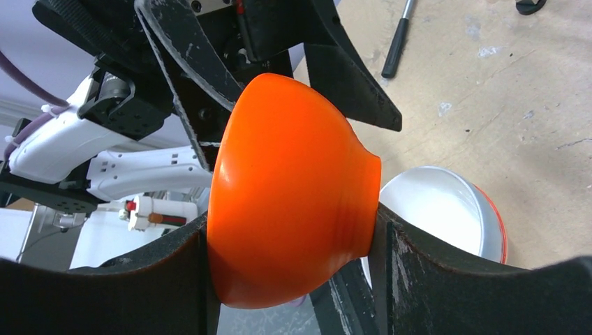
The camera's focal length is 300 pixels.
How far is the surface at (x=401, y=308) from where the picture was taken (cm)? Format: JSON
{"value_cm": 9.1}
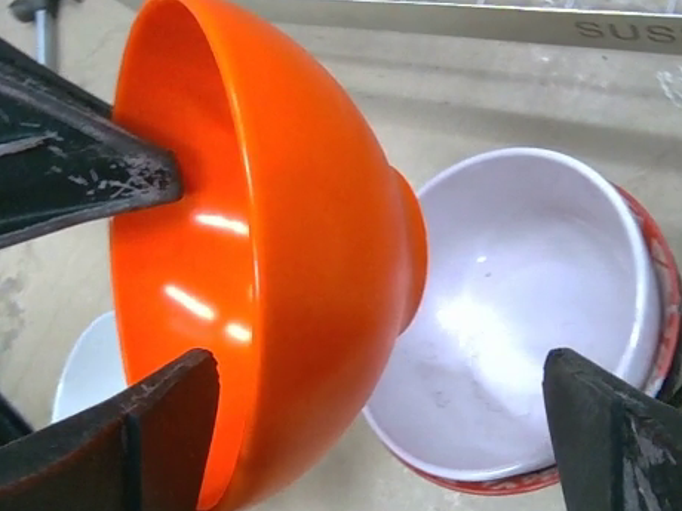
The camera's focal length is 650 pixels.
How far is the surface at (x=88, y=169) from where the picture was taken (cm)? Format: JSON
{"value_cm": 17.6}
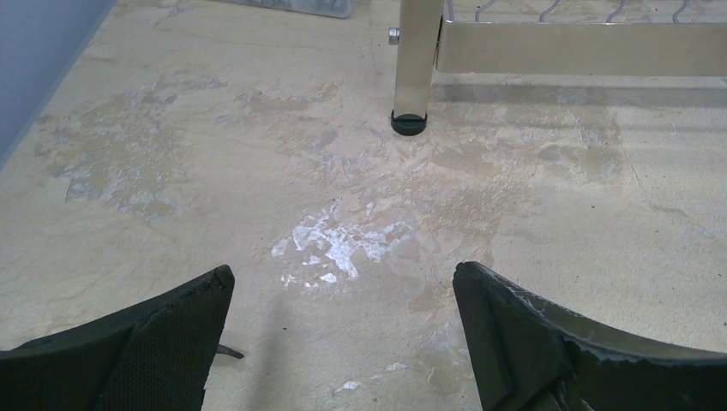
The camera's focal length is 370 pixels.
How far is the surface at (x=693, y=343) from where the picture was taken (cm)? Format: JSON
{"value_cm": 17.2}
